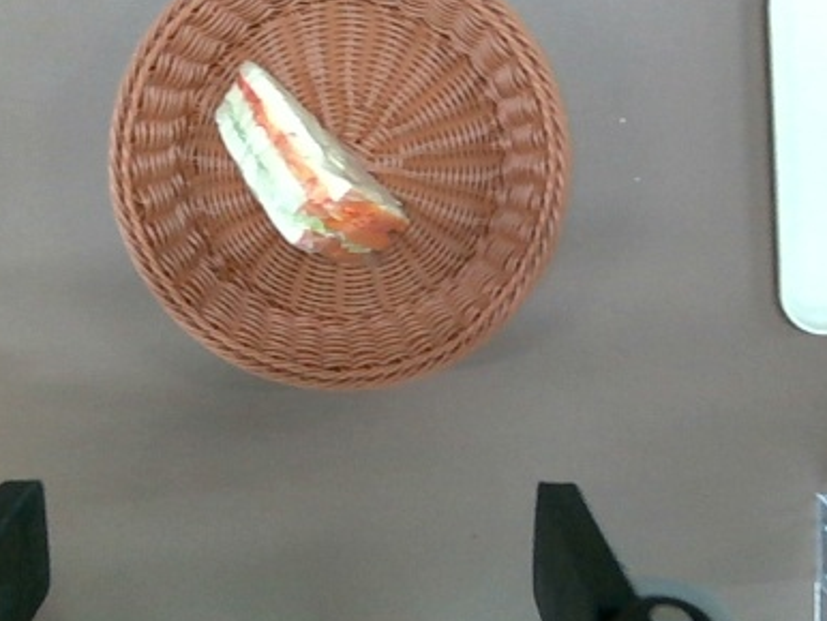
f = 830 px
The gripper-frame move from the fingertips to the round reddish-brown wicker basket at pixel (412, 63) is 5.0 centimetres right, 9.6 centimetres up and 41.4 centimetres forward.
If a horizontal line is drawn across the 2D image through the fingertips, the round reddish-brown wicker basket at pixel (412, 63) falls above it.
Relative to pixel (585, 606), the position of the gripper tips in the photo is higher.
